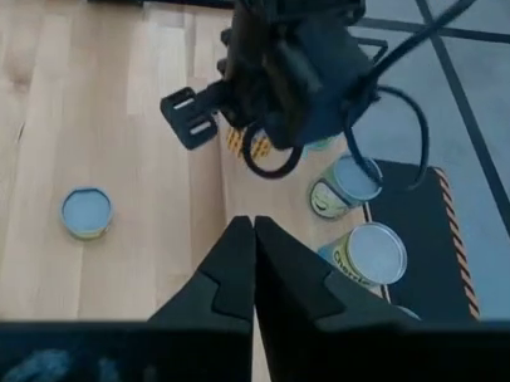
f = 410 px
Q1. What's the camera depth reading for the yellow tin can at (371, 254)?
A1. approximately 43.8 cm

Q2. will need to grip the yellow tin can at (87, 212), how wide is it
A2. approximately 6.4 cm

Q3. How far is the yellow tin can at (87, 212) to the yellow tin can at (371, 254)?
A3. approximately 34.1 cm

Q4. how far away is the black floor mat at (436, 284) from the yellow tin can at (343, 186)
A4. approximately 130.5 cm

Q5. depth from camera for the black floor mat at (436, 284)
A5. approximately 151.4 cm

